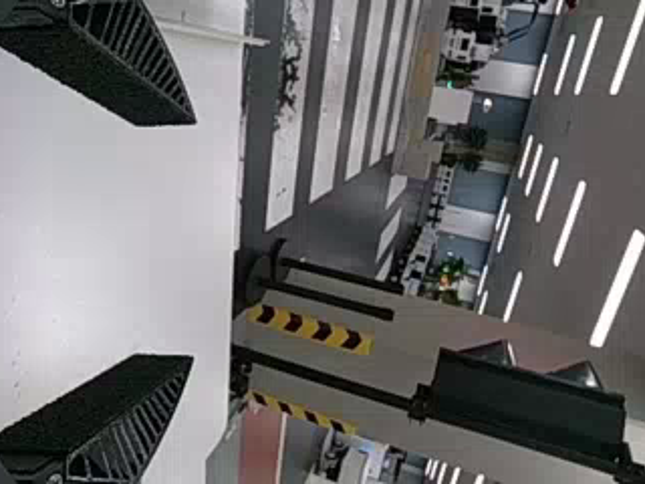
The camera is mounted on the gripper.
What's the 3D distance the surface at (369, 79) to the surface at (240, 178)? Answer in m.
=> 2.42 meters.
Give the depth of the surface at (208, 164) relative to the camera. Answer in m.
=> 0.64 meters.
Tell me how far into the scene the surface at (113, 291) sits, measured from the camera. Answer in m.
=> 0.52 meters.
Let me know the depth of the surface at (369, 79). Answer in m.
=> 4.18 meters.
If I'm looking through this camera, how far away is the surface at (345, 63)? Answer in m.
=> 3.40 meters.
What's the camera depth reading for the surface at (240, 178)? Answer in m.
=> 2.30 meters.
